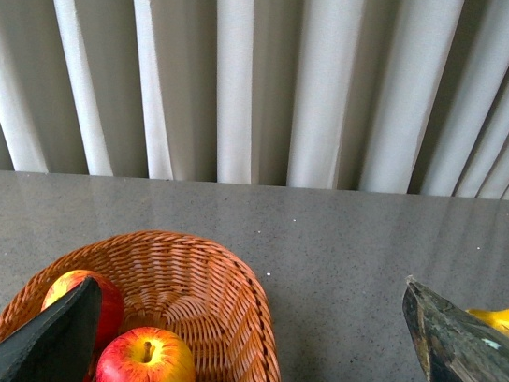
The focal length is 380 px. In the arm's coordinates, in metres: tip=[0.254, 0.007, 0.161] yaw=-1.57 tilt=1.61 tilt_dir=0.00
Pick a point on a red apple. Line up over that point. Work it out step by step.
Red apple: pixel (145, 375)
Going straight down, the gripper lands: below the image
Offset right in the image ≈ -0.053 m
Offset up in the image ≈ 0.094 m
Image right, in the arm's axes = (cos(yaw), sin(yaw)) = (cos(-1.57), sin(-1.57)) = (0.001, -1.000)
Image up, in the arm's axes = (-sin(yaw), cos(yaw)) = (1.000, 0.001)
Move = offset right * image right + offset up * image up = -0.053 * (0.001, -1.000) + 0.094 * (1.000, 0.001) = (0.094, 0.053) m
New position = tip + move = (0.254, 0.007) + (0.094, 0.053) = (0.348, 0.060) m
Distance to move = sqrt(0.094^2 + 0.053^2) = 0.108 m
Lined up already (within 0.02 m)? 0.108 >= 0.02, so no
